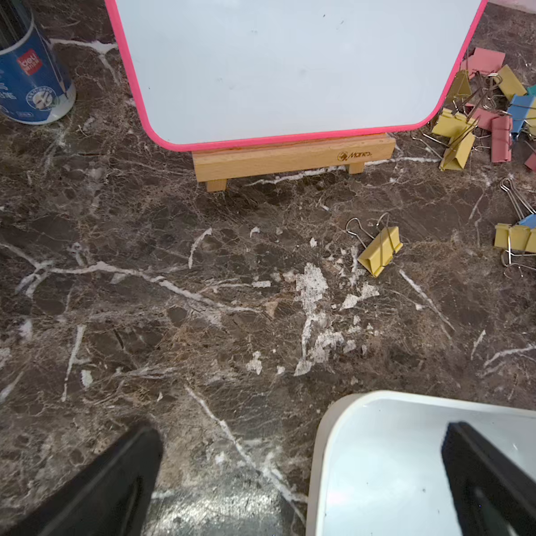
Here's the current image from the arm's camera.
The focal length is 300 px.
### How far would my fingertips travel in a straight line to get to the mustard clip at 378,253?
Looks like 0.237 metres.

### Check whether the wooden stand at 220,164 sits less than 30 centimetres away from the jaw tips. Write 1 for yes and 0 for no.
1

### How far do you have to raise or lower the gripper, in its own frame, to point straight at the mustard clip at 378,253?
It's 0.041 metres down.

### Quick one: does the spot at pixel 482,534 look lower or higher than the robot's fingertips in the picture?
In the picture, the spot at pixel 482,534 appears lower than the robot's fingertips.

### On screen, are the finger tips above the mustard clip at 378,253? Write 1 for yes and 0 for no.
0.

